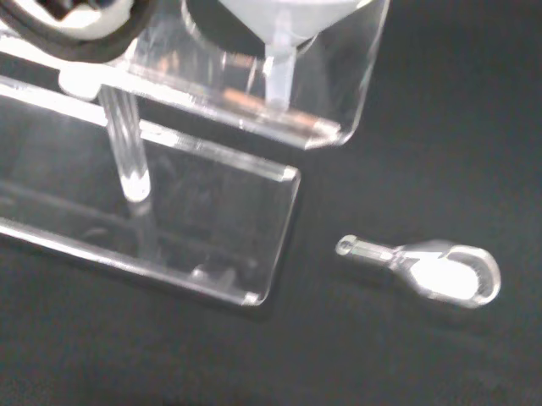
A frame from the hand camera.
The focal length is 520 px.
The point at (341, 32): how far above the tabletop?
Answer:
It's 18.3 cm up.
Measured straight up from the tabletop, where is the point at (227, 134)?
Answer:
It's 0.0 cm up.
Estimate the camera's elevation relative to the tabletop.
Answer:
The camera is at 31.9 cm.
